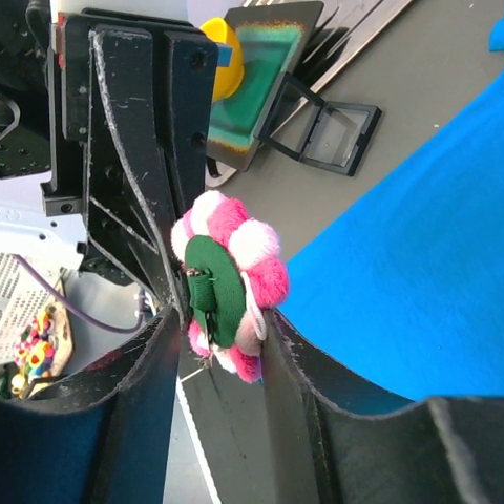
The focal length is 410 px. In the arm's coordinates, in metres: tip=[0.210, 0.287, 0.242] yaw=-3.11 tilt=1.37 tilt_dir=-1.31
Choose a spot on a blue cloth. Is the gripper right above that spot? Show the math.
Blue cloth: at (438, 275)
Where the gripper would land: (219, 311)
Gap right in the image ≈ 0.001 m
Gap up in the image ≈ 0.068 m
Image right, in the arm's axes = (cos(yaw), sin(yaw)) = (cos(-3.11), sin(-3.11)) = (-1.000, -0.032)
Image up, in the arm's axes = (-sin(yaw), cos(yaw)) = (0.032, -1.000)
Move = gap right · image right + gap up · image up = 0.001 · (-1.000, -0.032) + 0.068 · (0.032, -1.000) = (0.001, -0.068) m
New position = tip + move = (0.210, 0.287) + (0.001, -0.068) = (0.211, 0.219) m
Length of the move = √(0.001² + (-0.068)²) = 0.068 m
Lined up (within 0.02 m)? 0.068 ≥ 0.02, so no
